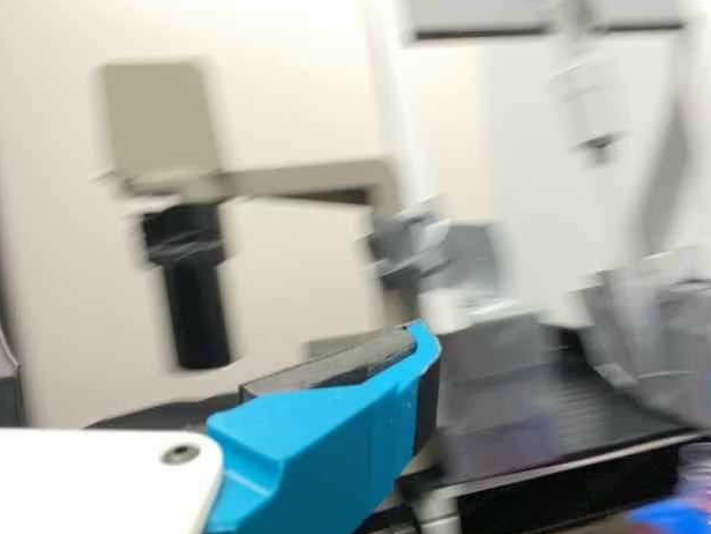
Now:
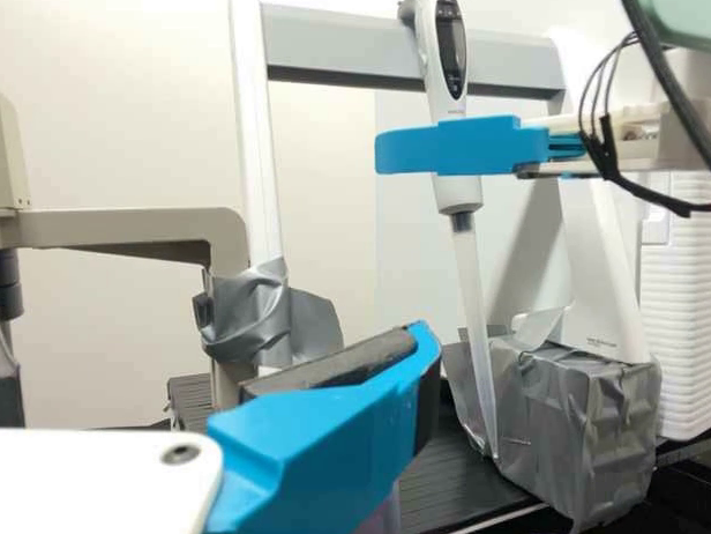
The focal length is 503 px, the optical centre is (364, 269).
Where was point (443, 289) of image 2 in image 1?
[567, 240]
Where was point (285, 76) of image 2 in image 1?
[423, 40]
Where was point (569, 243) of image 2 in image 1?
[710, 173]
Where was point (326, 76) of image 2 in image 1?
[455, 34]
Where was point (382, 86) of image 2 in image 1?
[508, 36]
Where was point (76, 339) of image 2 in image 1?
hidden
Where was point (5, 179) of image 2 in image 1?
[216, 145]
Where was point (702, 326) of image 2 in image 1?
out of view
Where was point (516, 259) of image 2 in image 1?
[648, 200]
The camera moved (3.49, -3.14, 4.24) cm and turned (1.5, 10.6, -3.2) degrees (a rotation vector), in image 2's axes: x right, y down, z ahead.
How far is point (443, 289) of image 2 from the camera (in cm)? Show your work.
Same point in image 1: (567, 240)
Lens distortion: small
With the camera's turn undone = (567, 240) rotated by (-1.5, -10.6, 3.2) degrees = (466, 263)
Disparity in y = 263 − 289 = -26 px
Pixels from centre = 263 − 269 = -6 px
Depth = (focal length × move down − pixels from centre × move ahead) / disparity = (503 × (-3.14) − (-6) × 4.24) / (-26) = (-1579.42 − (-25.44)) / (-26) = -1553.98 / (-26) = 59.8 cm
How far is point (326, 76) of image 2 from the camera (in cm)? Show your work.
Same point in image 1: (455, 34)
Lens distortion: small
With the camera's turn undone = (455, 34) rotated by (-1.5, -10.6, 3.2) degrees = (373, 57)
Disparity in x = 373 − 326 = 47 px
Pixels from centre = 373 − 364 = 9 px
Depth = (focal length × move right − pixels from centre × move ahead) / disparity = (503 × 3.49 − 9 × 4.24) / 47 = (1755.47 − 38.16) / 47 = 1717.31 / 47 = 36.5 cm
